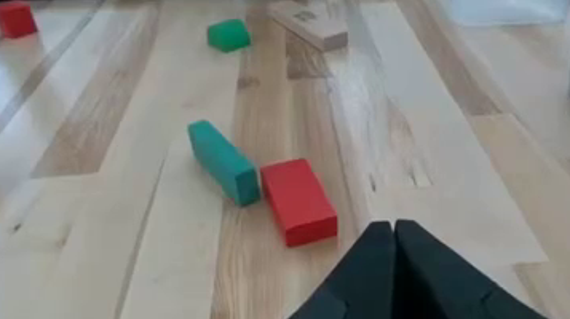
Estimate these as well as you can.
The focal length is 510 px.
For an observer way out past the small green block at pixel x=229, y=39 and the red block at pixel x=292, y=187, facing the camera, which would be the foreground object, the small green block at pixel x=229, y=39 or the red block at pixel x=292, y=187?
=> The small green block
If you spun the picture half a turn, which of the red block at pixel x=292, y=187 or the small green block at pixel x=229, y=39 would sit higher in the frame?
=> The red block
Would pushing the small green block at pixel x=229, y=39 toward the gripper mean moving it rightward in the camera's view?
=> Yes
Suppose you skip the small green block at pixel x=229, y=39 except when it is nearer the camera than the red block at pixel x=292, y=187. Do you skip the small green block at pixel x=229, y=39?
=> Yes
